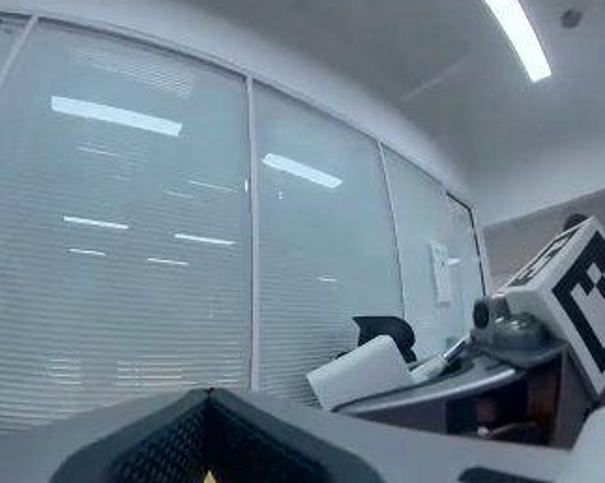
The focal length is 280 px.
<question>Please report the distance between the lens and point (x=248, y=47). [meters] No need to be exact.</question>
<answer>1.5 meters</answer>
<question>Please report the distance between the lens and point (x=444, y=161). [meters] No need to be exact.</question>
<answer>3.0 meters</answer>
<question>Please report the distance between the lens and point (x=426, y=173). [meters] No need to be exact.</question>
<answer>2.5 meters</answer>
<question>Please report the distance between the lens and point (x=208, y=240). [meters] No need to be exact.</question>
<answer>1.0 meters</answer>
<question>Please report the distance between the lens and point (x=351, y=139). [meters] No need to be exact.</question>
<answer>1.8 meters</answer>
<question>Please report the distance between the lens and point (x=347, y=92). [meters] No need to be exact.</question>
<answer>2.0 meters</answer>
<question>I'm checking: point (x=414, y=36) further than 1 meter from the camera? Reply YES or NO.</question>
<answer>YES</answer>
